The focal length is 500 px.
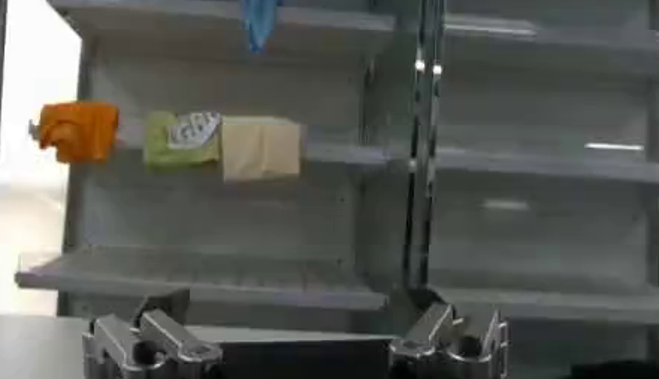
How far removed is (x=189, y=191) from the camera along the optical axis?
5.023ft

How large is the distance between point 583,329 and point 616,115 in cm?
69.8

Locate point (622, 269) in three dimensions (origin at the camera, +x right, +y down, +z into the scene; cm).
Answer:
(94.6, 26.0, 170.0)

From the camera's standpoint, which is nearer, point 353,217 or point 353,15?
point 353,15

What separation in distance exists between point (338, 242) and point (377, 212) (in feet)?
0.84

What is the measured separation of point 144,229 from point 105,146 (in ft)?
1.47

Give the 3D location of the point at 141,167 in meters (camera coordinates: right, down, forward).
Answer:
(-0.594, -0.068, 1.507)

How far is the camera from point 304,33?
4.319 feet

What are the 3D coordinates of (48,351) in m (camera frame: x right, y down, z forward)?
(-0.316, 0.182, 0.522)

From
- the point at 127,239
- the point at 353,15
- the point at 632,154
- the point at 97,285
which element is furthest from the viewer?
the point at 632,154

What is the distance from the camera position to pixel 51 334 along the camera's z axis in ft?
1.89

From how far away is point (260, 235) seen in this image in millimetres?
1564

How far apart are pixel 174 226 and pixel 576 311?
3.797 ft

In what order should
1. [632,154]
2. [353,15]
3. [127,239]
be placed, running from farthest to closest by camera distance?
[632,154] → [127,239] → [353,15]

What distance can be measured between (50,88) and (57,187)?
351 millimetres

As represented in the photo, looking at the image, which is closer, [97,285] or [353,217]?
[97,285]

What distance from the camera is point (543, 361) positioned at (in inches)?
63.64

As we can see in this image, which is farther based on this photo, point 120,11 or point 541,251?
point 541,251

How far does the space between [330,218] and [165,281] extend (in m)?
0.60

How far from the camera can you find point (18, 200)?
1661mm

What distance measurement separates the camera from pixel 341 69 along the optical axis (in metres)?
1.60

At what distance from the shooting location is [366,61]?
153.3 centimetres

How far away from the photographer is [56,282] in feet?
3.63
